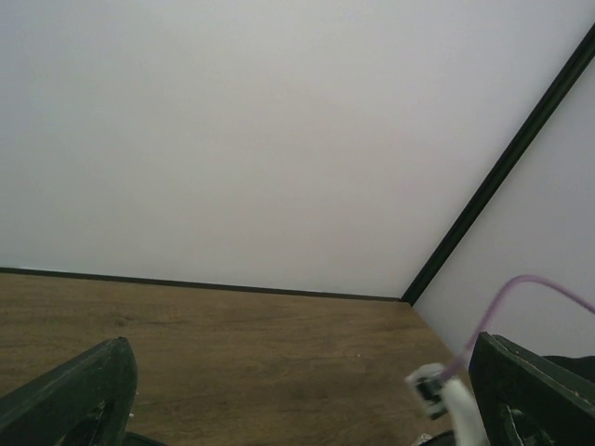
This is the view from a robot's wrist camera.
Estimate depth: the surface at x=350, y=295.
Depth: 93.0 centimetres.
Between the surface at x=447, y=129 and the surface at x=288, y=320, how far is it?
About 51.3 centimetres, straight-line.
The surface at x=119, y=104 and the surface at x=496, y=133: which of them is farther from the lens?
The surface at x=496, y=133, I'd say.
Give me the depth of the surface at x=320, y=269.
Roughly 83.7 centimetres.
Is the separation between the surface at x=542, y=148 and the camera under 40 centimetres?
No.
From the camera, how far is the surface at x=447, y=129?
Around 76.5 centimetres.
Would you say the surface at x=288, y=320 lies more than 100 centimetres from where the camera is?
No.
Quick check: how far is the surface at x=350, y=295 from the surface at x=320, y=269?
My estimate is 14.6 centimetres.
